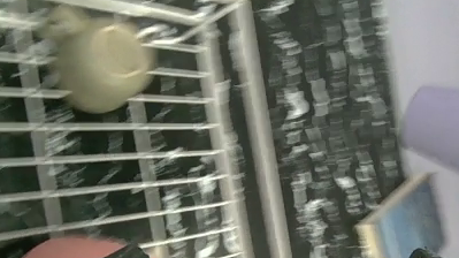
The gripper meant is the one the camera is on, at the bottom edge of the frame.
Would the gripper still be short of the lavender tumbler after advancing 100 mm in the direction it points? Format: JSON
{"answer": true}
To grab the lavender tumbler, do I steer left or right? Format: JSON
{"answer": "right"}
